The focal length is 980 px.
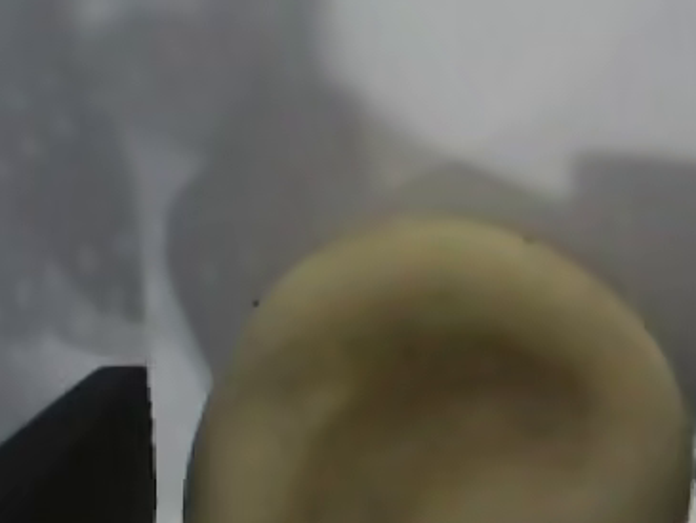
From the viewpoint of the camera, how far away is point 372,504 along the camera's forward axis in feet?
0.356

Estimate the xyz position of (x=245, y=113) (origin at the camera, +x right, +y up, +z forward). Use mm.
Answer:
(-15, 22, 143)

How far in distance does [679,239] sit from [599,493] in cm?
4.4

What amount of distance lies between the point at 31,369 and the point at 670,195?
3.98 inches

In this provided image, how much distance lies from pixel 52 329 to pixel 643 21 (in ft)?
0.328

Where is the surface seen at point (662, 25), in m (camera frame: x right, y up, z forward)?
(0.042, 0.032, 0.127)

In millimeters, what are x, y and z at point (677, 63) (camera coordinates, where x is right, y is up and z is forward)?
(44, 27, 128)

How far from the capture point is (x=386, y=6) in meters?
0.135

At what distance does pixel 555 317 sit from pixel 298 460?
3.3 centimetres

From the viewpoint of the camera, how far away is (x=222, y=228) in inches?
5.82

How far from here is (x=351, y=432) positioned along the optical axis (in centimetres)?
11.0

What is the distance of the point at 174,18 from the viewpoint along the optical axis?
0.142m

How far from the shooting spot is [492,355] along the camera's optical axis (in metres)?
0.109

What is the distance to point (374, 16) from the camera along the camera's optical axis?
0.445 ft

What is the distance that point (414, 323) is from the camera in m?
0.111

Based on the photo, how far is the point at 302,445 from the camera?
0.111 m

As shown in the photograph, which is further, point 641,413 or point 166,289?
point 166,289

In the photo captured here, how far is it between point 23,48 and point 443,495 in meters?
0.091

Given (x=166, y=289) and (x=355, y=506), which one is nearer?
(x=355, y=506)
